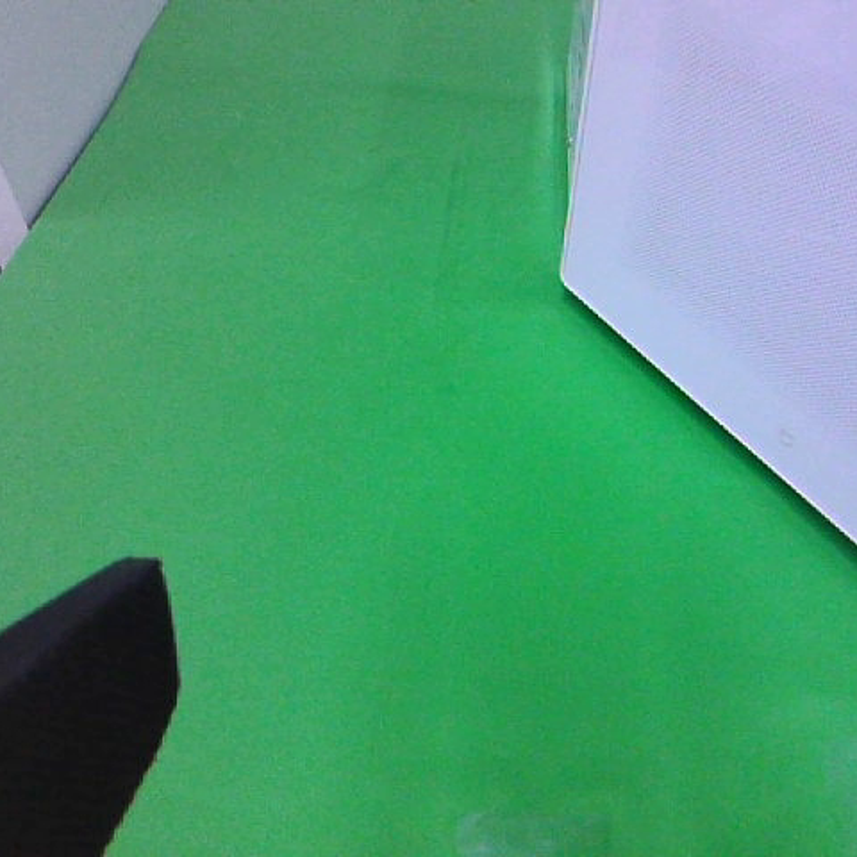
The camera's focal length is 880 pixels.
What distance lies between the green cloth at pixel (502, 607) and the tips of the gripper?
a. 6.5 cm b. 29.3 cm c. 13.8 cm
b. 29.3 cm
